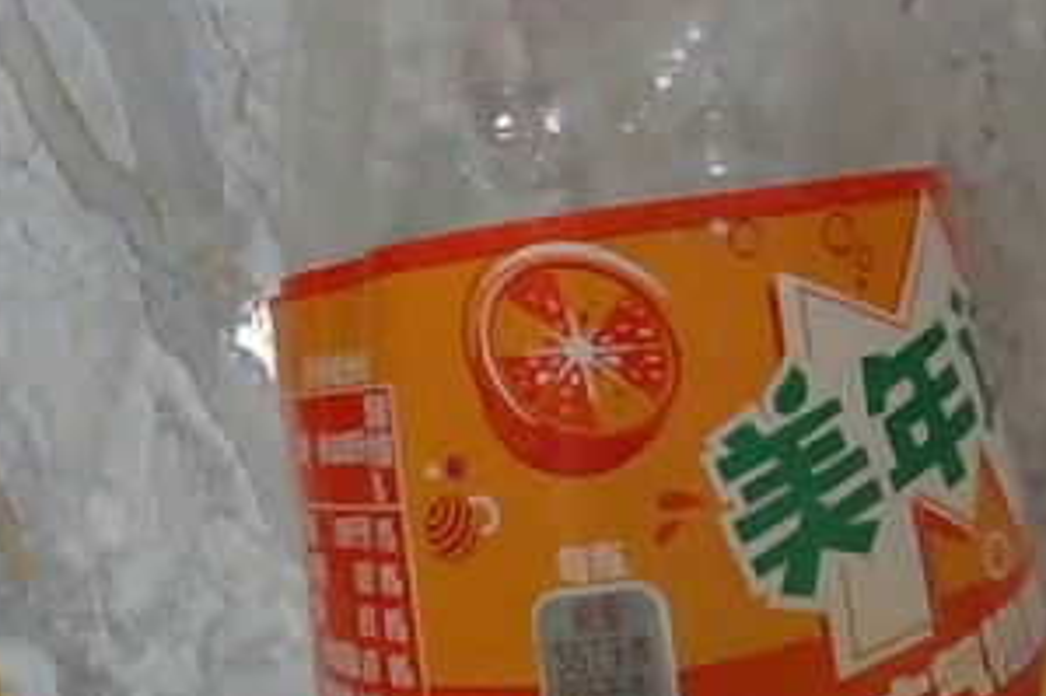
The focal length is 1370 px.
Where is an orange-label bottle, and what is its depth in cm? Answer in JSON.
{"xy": [680, 589], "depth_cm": 8.4}
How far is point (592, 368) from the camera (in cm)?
8.6
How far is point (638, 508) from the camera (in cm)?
8.5
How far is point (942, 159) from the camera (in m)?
0.13
